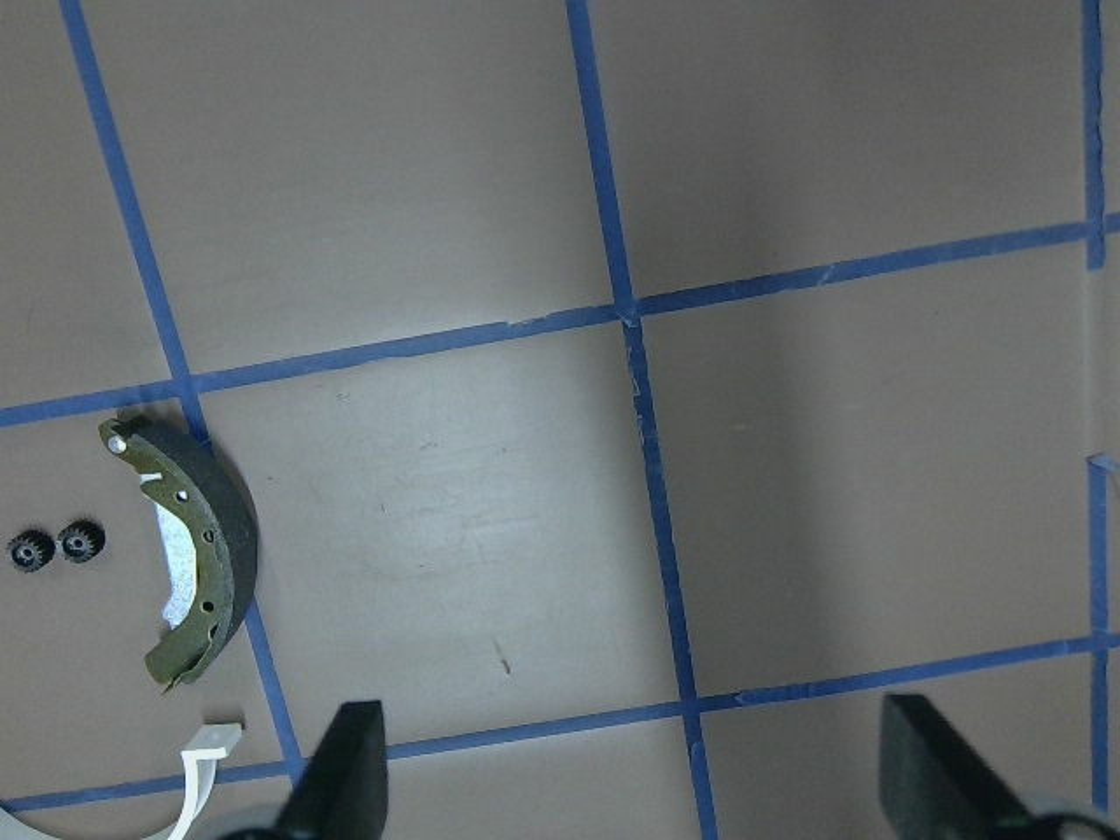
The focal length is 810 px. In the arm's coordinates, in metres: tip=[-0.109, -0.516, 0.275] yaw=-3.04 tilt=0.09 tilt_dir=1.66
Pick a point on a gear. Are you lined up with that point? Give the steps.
Gear: at (32, 550)
Going straight down, the gripper lands at: (591, 423)
Error right in the image: about -0.309 m
Error up in the image: about -0.063 m
Image right, in the arm's axes = (cos(yaw), sin(yaw)) = (cos(-3.04), sin(-3.04)) = (-0.995, -0.101)
Image up, in the arm's axes = (-sin(yaw), cos(yaw)) = (0.101, -0.995)
Move = error right * image right + error up * image up = -0.309 * (-0.995, -0.101) + (-0.063) * (0.101, -0.995) = (0.301, 0.094) m
Goal = tip + move = (-0.109, -0.516) + (0.301, 0.094) = (0.192, -0.422) m
Length of the move = sqrt(0.301^2 + 0.094^2) = 0.315 m
Lined up (within 0.02 m)? 0.315 >= 0.02, so no
